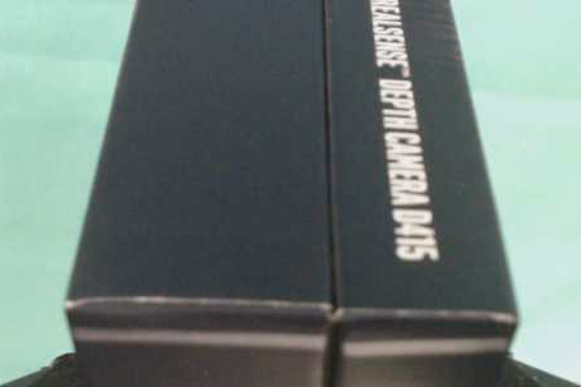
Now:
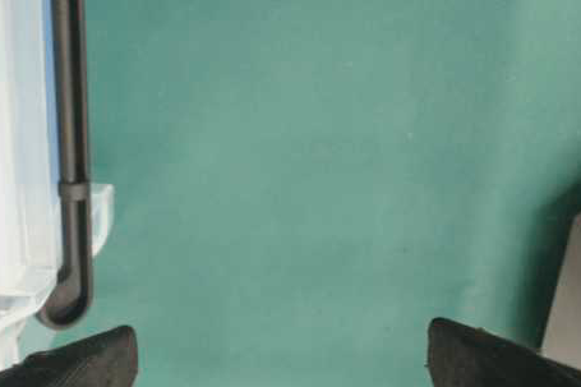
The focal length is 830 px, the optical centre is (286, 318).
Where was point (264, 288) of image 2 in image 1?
out of view
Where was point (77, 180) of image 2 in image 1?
out of view
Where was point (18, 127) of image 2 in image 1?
out of view
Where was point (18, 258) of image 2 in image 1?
out of view
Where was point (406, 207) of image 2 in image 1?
out of view
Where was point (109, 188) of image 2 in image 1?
out of view
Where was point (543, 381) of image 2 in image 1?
on the gripper
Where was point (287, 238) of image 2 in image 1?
out of view
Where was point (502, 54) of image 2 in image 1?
out of view
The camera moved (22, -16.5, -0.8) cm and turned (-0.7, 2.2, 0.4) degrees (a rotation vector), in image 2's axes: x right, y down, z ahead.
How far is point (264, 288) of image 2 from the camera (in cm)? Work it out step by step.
In image 1: out of view, so can't triangulate
Depth ≈ 38.3 cm
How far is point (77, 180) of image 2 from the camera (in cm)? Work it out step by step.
In image 1: out of view, so can't triangulate
Depth ≈ 25.7 cm
